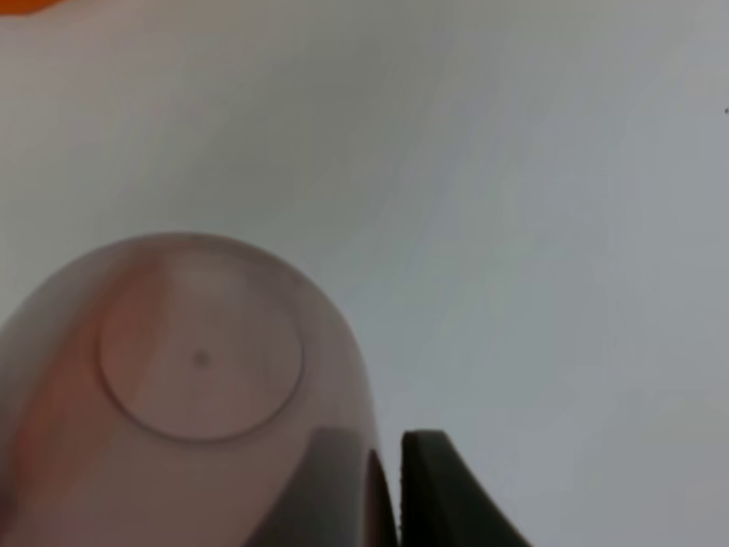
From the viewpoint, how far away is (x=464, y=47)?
20.2 centimetres

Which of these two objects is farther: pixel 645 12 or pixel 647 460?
pixel 647 460

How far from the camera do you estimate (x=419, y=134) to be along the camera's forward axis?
209 mm

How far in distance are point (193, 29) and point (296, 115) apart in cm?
3.3

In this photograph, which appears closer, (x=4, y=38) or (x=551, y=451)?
(x=4, y=38)

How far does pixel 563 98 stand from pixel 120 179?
0.119 meters

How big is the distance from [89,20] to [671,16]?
14.6cm

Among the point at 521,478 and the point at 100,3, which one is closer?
the point at 100,3

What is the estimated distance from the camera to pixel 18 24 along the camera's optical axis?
0.657 feet

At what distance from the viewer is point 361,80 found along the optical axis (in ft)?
0.672

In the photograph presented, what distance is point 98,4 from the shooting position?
0.199 metres

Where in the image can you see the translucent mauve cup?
[202,360]

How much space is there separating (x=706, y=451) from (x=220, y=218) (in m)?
0.159

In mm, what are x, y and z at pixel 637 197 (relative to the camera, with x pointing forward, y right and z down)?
(215, 74, -21)

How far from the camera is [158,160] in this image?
21.1cm

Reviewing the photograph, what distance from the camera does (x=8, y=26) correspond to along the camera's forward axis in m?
0.200

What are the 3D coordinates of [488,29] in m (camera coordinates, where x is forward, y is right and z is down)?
(0.201, 0.031, -0.062)

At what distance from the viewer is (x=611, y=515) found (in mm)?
245
